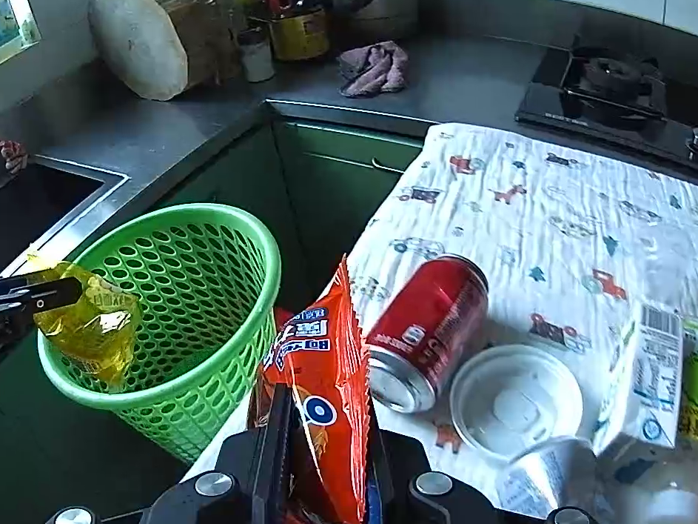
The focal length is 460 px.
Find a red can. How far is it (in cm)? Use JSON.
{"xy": [429, 336], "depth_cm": 28.5}
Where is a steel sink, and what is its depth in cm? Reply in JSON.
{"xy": [22, 218], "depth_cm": 82.8}
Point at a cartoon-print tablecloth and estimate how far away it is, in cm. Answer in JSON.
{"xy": [614, 240], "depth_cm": 39.3}
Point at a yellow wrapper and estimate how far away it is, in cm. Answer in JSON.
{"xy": [96, 336], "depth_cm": 30.5}
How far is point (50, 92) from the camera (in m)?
0.87
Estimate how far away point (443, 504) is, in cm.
7.1
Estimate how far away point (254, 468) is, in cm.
8.4
